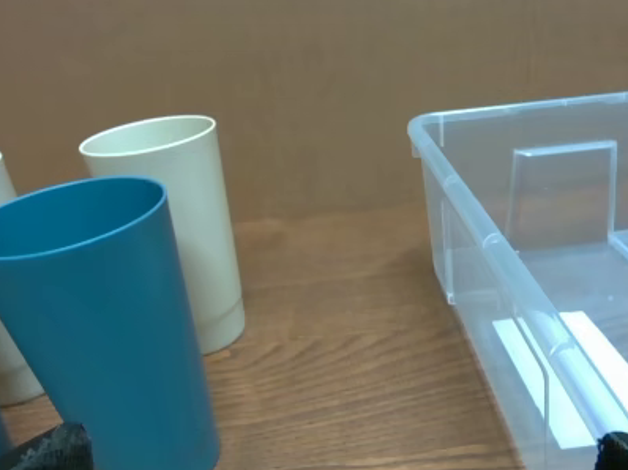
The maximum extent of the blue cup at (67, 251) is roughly 0.178 meters.
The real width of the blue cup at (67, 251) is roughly 0.075 meters.
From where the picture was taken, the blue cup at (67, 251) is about 0.199 meters away.
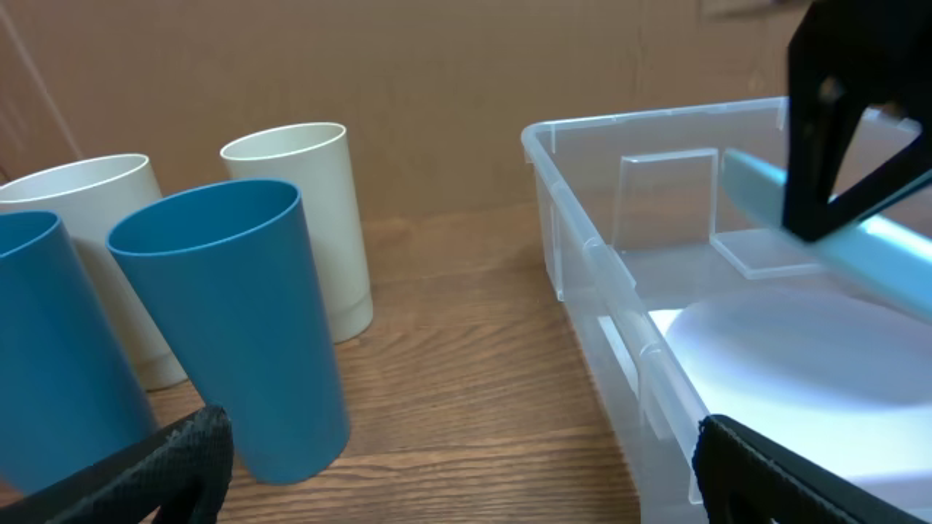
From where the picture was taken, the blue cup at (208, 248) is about 0.199 meters away.
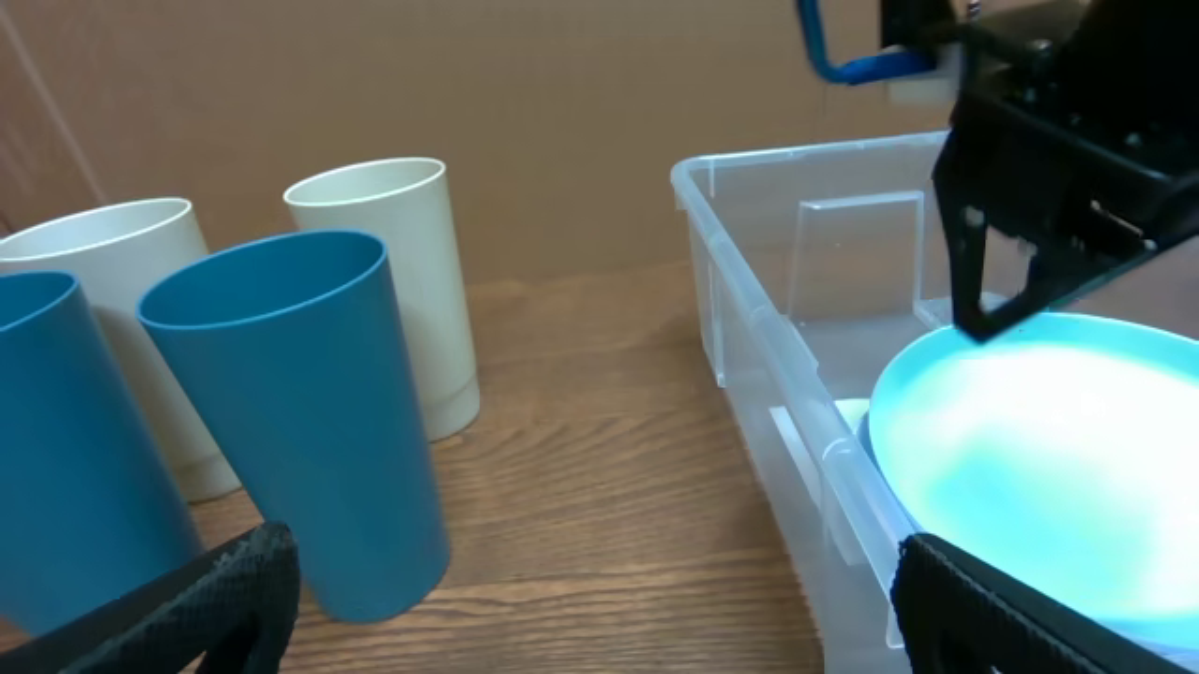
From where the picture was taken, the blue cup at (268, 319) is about 0.199 meters away.
